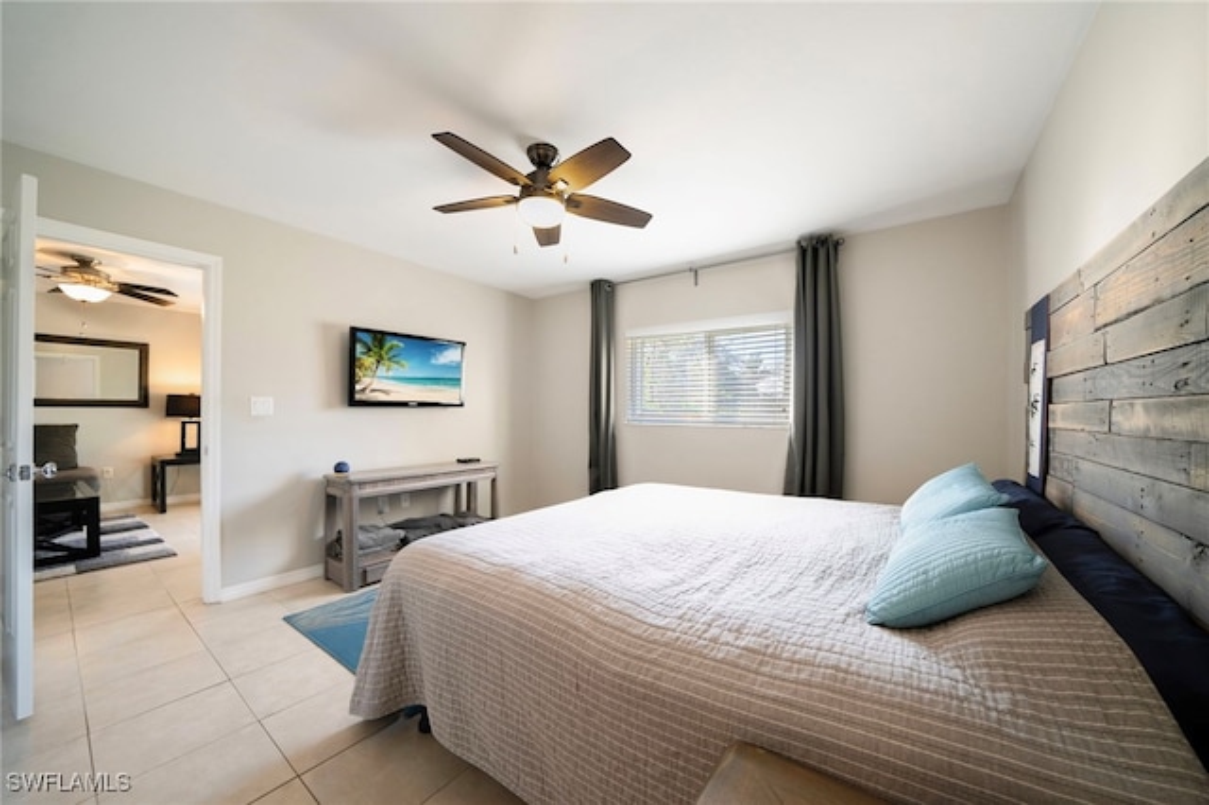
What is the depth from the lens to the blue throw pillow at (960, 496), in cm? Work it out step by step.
Opposite edges: (899, 524), (1008, 497)
Real size across the view ≈ 41.1 cm
Size in pixels = √((1008 - 899)² + (524 - 497)²) = 112 px
Focal length ≈ 430 px
Depth = focal length × real size / size in pixels = 430 × 41.1 / 112 = 157.8 cm
